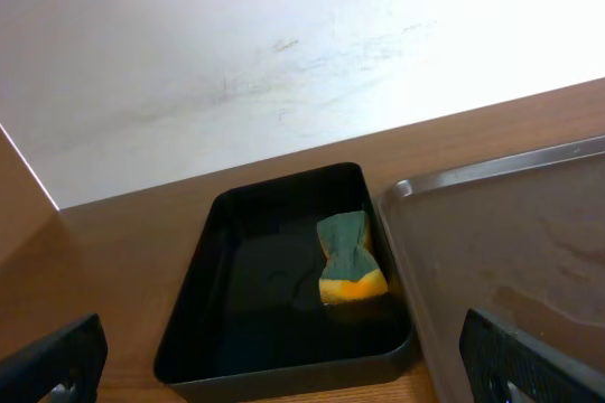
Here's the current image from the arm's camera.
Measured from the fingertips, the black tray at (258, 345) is 22.6 cm away.
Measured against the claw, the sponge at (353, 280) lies right.
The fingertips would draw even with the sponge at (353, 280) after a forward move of 17.0 cm.
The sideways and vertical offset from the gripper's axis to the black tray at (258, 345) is 2.2 cm left and 16.8 cm down.
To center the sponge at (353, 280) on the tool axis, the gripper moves 5.6 cm right and 11.7 cm down.
